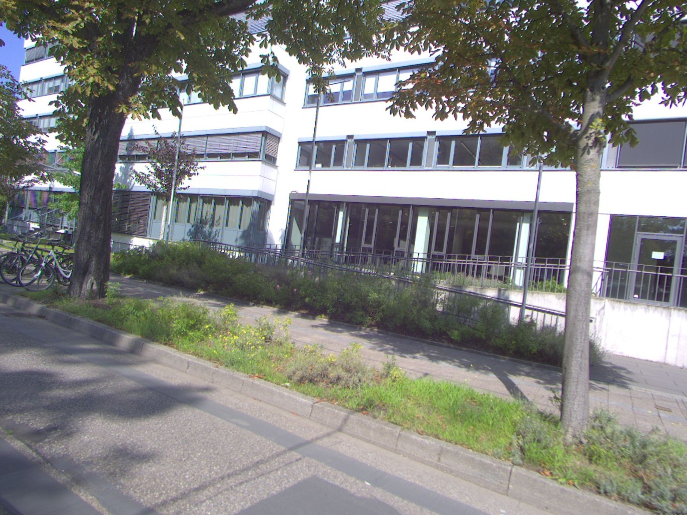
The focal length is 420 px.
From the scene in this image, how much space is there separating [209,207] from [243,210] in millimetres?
2509

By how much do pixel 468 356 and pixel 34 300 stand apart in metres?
8.26

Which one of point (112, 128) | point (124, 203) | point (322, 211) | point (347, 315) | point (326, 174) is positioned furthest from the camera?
point (124, 203)

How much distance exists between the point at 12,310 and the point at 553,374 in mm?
9701

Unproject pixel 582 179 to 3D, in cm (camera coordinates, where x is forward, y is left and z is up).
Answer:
(421, -239, 75)

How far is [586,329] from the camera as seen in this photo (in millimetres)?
4034

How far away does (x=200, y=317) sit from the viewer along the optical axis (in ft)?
21.6

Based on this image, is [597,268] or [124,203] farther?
[124,203]

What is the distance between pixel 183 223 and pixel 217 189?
3237mm

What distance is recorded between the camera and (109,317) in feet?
22.8

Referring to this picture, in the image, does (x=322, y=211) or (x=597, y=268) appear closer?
(x=597, y=268)

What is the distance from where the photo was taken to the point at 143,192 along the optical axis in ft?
84.4

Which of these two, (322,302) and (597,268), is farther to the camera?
(322,302)

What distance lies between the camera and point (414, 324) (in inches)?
376

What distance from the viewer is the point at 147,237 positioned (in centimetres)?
2494

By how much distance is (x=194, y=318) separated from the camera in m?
6.68

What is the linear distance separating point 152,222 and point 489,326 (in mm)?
21746

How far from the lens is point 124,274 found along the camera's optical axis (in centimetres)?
1499

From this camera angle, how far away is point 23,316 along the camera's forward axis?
7.37m

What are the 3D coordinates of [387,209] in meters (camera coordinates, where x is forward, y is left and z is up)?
(22.22, -2.34, 2.43)

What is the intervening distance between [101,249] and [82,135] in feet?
9.48

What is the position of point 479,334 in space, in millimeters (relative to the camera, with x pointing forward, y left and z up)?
(8552, -2781, -1516)

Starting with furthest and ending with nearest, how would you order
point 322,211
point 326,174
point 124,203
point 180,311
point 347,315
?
point 124,203 > point 322,211 > point 326,174 > point 347,315 > point 180,311
